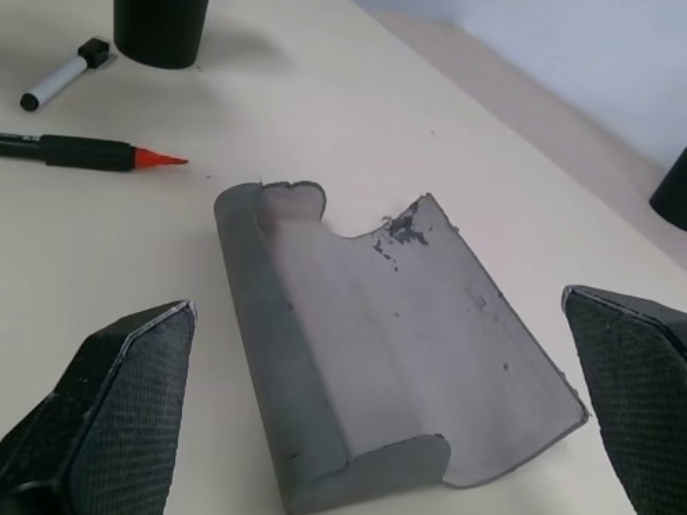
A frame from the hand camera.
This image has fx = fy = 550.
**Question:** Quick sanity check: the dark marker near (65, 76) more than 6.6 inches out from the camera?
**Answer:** Yes.

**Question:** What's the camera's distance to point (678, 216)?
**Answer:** Its depth is about 19.4 inches.

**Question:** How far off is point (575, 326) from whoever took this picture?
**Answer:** Estimated at 3.9 inches.

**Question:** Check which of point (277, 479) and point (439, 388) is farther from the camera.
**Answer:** The more distant is point (439, 388).

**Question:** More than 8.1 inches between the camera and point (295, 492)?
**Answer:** No.

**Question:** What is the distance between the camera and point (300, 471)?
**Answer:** Point (300, 471) sits about 6.1 inches away.

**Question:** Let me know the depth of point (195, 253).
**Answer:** About 9.8 inches.

